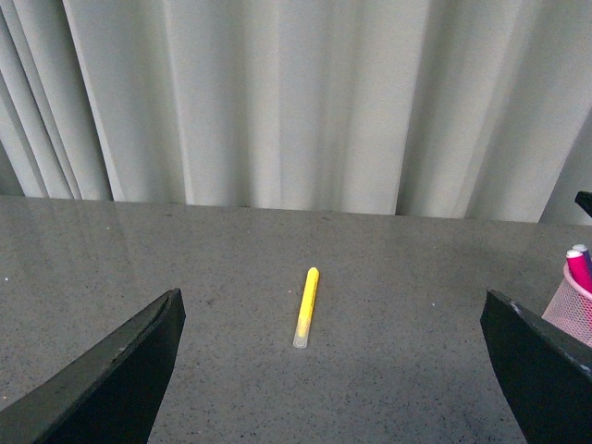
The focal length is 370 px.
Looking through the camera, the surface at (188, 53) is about 54 centimeters away.
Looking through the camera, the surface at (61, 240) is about 58 centimeters away.
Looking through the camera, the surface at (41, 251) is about 55 centimeters away.
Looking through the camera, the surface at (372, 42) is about 52 centimeters away.
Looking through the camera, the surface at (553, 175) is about 63 centimeters away.
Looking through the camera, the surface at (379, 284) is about 51 centimeters away.
